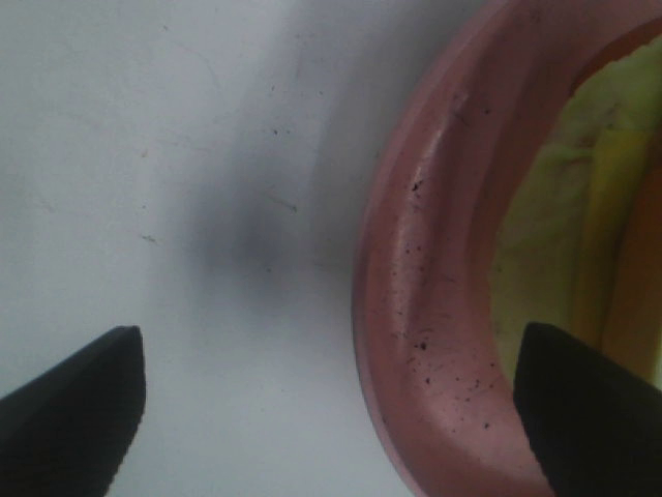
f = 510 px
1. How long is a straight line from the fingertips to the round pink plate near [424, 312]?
Something like 2.2 in.
